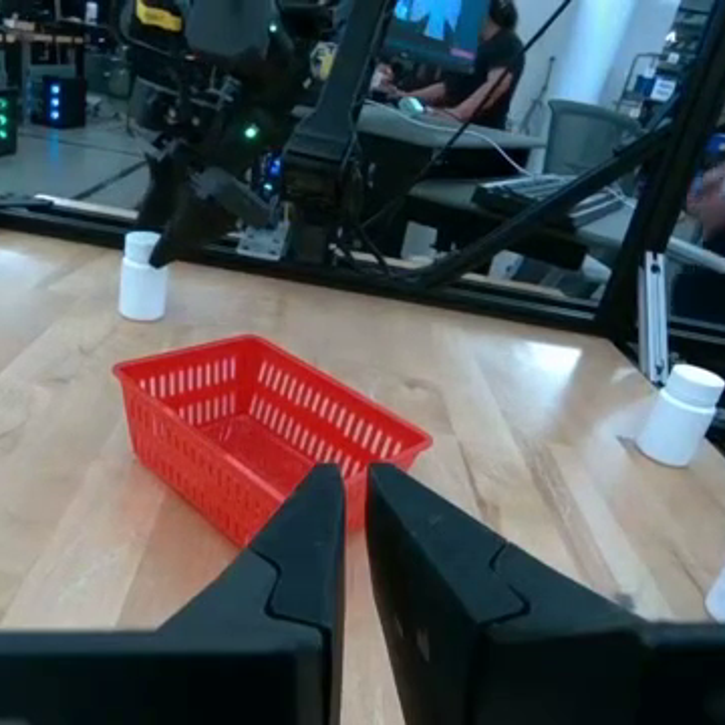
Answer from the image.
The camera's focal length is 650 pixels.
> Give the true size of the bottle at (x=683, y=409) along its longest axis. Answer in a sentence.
Lengthwise, the bottle at (x=683, y=409) comes in at around 3.0 inches.
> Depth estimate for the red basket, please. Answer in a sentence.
The camera depth at the red basket is 17.6 inches.
